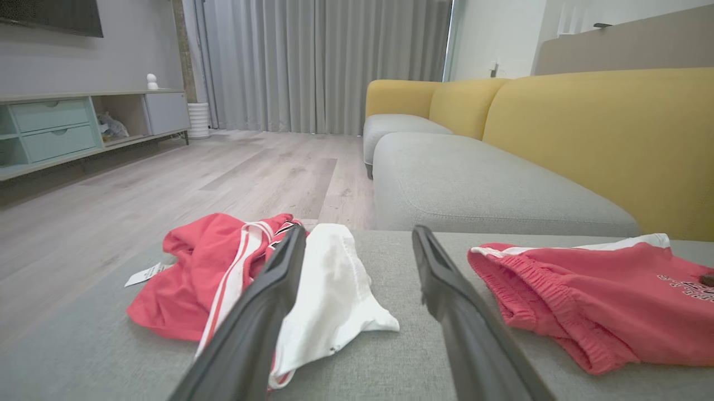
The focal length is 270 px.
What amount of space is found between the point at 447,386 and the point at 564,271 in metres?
0.126

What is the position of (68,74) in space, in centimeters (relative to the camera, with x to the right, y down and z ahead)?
(-195.3, -93.5, 172.3)

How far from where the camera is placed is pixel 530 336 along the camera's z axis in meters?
0.220

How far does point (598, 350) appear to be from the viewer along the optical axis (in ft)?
0.597

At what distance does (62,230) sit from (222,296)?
4.628ft

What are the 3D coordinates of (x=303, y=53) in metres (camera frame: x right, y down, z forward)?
(-0.642, -1.916, 3.243)

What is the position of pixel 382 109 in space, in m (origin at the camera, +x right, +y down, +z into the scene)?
(0.252, -1.035, 2.722)

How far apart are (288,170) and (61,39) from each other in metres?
1.706

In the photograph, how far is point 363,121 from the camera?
3532mm

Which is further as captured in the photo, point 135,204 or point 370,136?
point 370,136

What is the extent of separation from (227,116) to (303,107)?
99.1cm

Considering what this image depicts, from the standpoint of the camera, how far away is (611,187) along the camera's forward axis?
716 mm

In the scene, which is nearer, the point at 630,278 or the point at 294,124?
the point at 630,278

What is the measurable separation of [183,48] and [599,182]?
3419 mm

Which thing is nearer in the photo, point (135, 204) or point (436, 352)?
point (436, 352)

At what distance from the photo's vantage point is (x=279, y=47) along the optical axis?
321.0cm

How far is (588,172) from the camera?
797 mm

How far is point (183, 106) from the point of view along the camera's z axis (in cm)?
244.1

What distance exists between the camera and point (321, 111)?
3.494 m

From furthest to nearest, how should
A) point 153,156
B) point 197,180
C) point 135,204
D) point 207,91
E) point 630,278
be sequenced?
point 207,91, point 153,156, point 197,180, point 135,204, point 630,278

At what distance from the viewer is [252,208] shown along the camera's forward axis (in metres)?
1.350

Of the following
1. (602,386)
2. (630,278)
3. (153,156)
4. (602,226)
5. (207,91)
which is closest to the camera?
(602,386)

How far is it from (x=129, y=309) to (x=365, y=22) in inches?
145.96
